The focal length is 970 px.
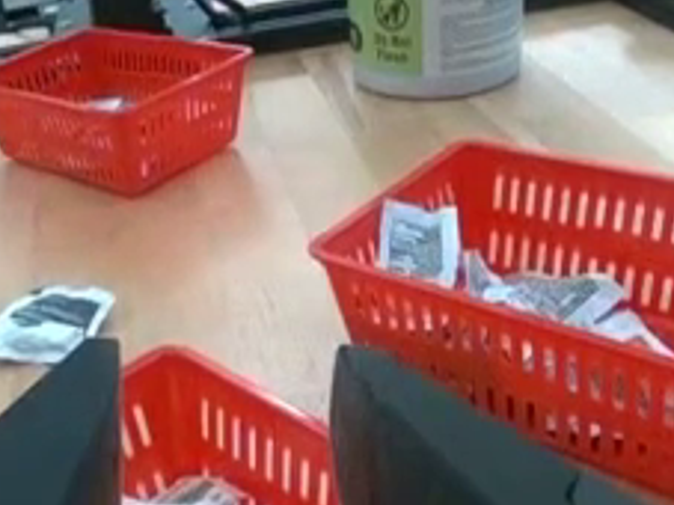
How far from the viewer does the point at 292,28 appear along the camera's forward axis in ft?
2.40

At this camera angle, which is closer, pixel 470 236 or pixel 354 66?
pixel 470 236

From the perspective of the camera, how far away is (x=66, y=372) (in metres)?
0.09

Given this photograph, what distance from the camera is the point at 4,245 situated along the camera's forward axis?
49.5cm

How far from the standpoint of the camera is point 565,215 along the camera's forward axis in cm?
41.5

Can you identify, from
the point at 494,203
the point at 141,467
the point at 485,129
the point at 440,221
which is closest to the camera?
the point at 141,467

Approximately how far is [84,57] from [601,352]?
1.496ft

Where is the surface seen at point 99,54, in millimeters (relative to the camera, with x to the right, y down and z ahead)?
(-165, -137, 654)

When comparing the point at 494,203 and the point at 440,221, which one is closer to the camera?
the point at 440,221

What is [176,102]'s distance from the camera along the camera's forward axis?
52.6cm

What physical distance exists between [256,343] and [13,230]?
18.5 cm

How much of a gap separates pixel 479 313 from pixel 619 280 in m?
0.09

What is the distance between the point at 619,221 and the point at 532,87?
0.801 ft

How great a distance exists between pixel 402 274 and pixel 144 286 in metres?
0.14

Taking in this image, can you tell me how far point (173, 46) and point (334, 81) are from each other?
0.388 ft

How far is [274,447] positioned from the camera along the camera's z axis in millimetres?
284

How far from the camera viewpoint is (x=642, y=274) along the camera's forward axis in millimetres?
402

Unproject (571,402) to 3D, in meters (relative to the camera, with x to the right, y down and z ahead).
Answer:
(0.073, 0.048, 0.332)

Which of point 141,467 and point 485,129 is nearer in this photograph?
point 141,467

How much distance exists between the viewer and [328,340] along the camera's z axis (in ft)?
1.33

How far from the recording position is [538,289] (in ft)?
1.31

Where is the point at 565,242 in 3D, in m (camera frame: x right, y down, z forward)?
(0.089, -0.004, 0.417)

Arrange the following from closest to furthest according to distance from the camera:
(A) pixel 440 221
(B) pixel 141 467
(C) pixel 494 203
(B) pixel 141 467, (A) pixel 440 221, (C) pixel 494 203
